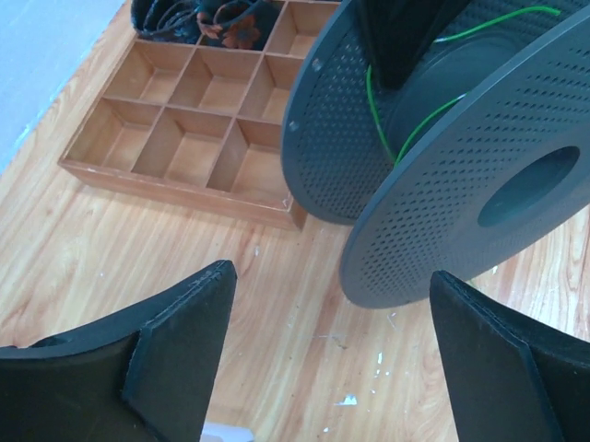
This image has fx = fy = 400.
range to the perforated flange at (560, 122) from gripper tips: 0.098 meters.
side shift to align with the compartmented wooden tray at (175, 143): 0.180 meters left.
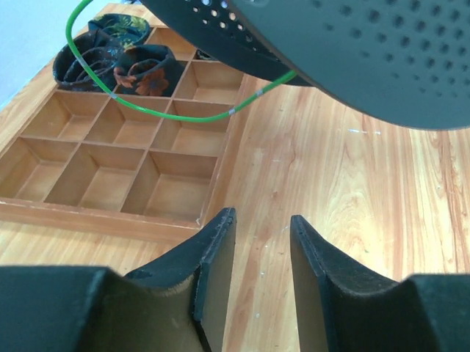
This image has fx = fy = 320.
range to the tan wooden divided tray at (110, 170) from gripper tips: 0.314 meters.
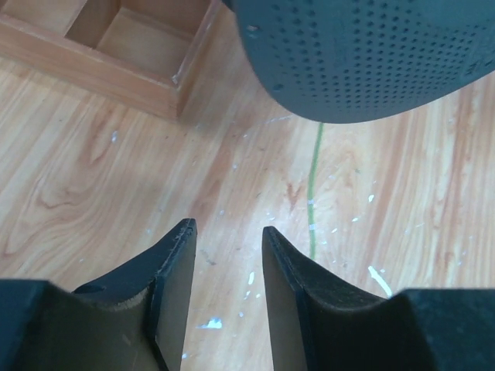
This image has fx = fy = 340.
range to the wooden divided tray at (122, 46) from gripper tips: 0.213 meters.
